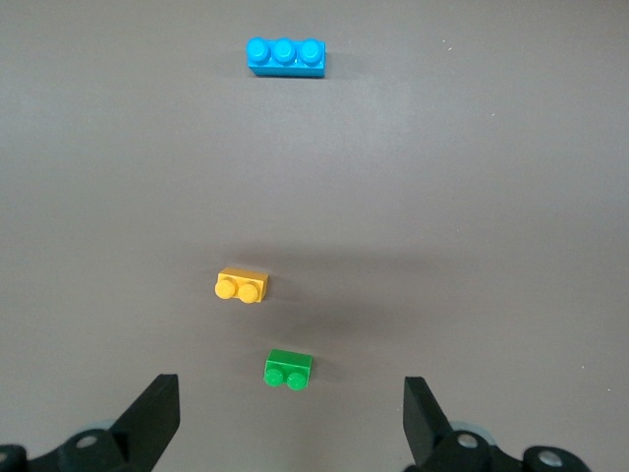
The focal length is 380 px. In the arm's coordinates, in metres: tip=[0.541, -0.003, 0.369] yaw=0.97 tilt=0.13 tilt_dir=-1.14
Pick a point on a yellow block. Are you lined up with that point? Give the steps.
Yellow block: at (241, 284)
Where the gripper would land: (327, 231)
Gap right in the image ~ -0.115 m
Gap up in the image ~ -0.063 m
Image right, in the arm's axes = (cos(yaw), sin(yaw)) = (cos(0.97), sin(0.97)) = (0.565, 0.825)
Image up, in the arm's axes = (-sin(yaw), cos(yaw)) = (-0.825, 0.565)
Move = gap right * image right + gap up * image up = -0.115 * (0.565, 0.825) + (-0.063) * (-0.825, 0.565) = (-0.013, -0.130) m
Goal = tip + move = (0.541, -0.003) + (-0.013, -0.130) = (0.528, -0.133) m
Length of the move = sqrt((-0.013)**2 + (-0.130)**2) = 0.131 m
Lined up (within 0.02 m)? 0.131 >= 0.02, so no
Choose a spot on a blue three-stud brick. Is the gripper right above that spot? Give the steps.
Blue three-stud brick: at (280, 58)
Where the gripper would land: (327, 231)
Gap right in the image ~ -0.051 m
Gap up in the image ~ 0.219 m
Image right, in the arm's axes = (cos(yaw), sin(yaw)) = (cos(0.97), sin(0.97)) = (0.565, 0.825)
Image up, in the arm's axes = (-sin(yaw), cos(yaw)) = (-0.825, 0.565)
Move = gap right * image right + gap up * image up = -0.051 * (0.565, 0.825) + 0.219 * (-0.825, 0.565) = (-0.209, 0.082) m
Goal = tip + move = (0.541, -0.003) + (-0.209, 0.082) = (0.332, 0.079) m
Length of the move = sqrt((-0.209)**2 + 0.082**2) = 0.225 m
Lined up (within 0.02 m)? 0.225 >= 0.02, so no
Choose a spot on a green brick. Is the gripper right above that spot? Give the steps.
Green brick: at (287, 368)
Where the gripper would land: (327, 231)
Gap right in the image ~ -0.057 m
Gap up in the image ~ -0.184 m
Image right, in the arm's axes = (cos(yaw), sin(yaw)) = (cos(0.97), sin(0.97)) = (0.565, 0.825)
Image up, in the arm's axes = (-sin(yaw), cos(yaw)) = (-0.825, 0.565)
Move = gap right * image right + gap up * image up = -0.057 * (0.565, 0.825) + (-0.184) * (-0.825, 0.565) = (0.120, -0.151) m
Goal = tip + move = (0.541, -0.003) + (0.120, -0.151) = (0.661, -0.154) m
Length of the move = sqrt(0.120**2 + (-0.151)**2) = 0.193 m
Lined up (within 0.02 m)? 0.193 >= 0.02, so no
